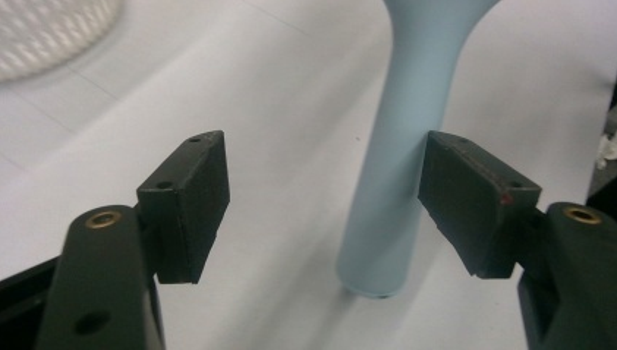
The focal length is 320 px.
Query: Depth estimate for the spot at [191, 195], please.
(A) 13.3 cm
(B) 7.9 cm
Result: (B)
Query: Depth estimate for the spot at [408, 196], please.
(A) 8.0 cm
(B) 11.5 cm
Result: (B)
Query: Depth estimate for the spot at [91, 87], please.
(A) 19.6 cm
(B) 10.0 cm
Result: (A)
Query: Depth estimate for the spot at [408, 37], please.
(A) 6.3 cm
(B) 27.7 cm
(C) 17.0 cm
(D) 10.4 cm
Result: (D)
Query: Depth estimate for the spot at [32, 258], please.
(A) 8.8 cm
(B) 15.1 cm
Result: (B)
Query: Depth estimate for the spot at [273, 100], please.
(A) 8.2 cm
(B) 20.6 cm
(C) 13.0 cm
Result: (B)
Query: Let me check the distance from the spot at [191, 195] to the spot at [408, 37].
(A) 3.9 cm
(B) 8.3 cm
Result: (B)
